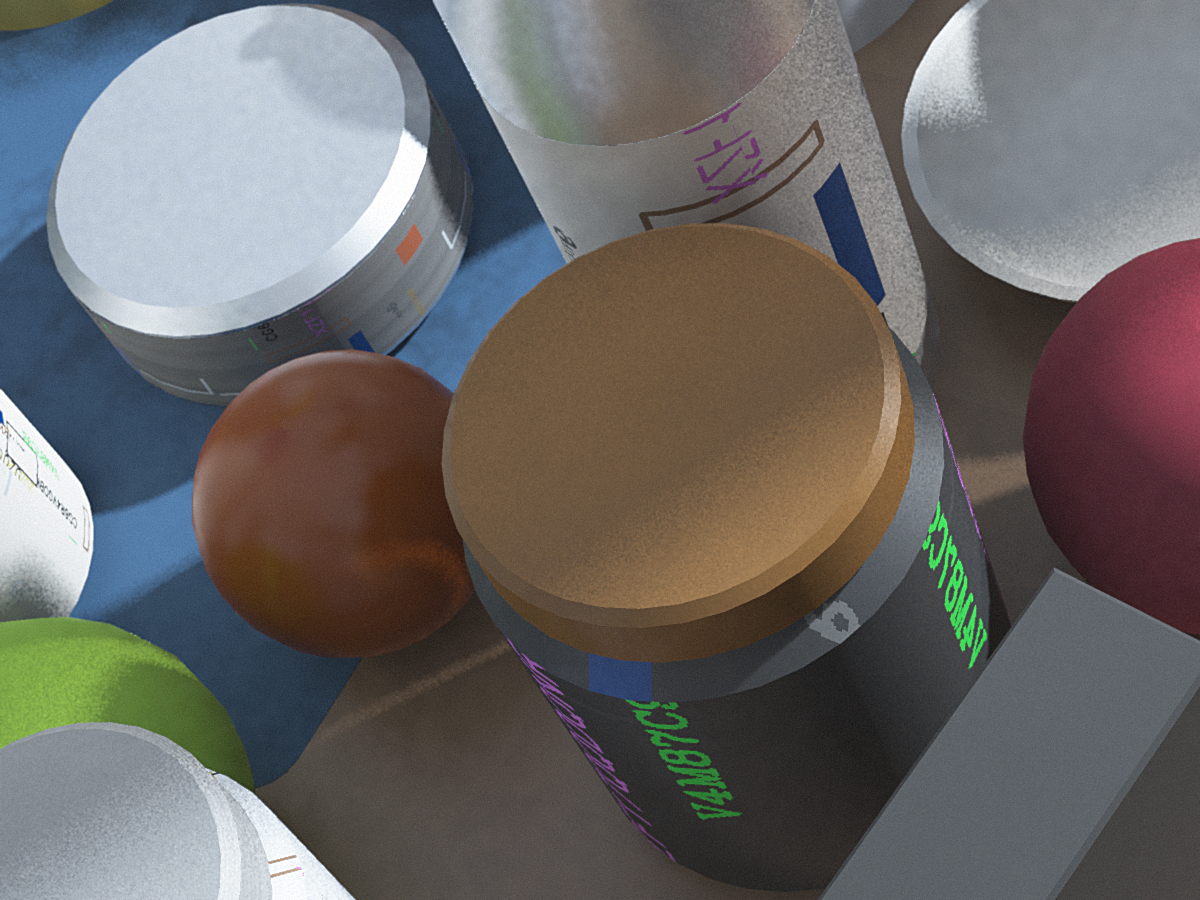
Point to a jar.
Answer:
(723,541)

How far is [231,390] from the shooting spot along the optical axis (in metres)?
0.532

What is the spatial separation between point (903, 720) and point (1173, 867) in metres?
0.052

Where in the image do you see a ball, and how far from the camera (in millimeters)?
[333,506], 457 millimeters

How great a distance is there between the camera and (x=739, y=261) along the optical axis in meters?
0.399

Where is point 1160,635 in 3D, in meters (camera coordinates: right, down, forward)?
(0.076, 0.025, 0.355)

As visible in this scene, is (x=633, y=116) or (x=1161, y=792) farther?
(x=633, y=116)

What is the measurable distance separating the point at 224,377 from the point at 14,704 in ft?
0.362

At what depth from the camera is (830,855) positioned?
433 millimetres

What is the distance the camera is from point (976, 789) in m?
0.351

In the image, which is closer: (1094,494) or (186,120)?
(1094,494)

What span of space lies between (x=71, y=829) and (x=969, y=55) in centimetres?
25.0

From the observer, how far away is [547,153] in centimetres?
41.6

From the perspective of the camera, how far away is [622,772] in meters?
0.421

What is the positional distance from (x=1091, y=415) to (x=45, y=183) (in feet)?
0.911

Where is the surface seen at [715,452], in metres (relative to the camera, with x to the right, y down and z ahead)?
(0.017, 0.000, 0.382)

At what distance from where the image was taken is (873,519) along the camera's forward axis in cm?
37.7

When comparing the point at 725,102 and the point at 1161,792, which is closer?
the point at 1161,792

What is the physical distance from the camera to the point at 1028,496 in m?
0.479
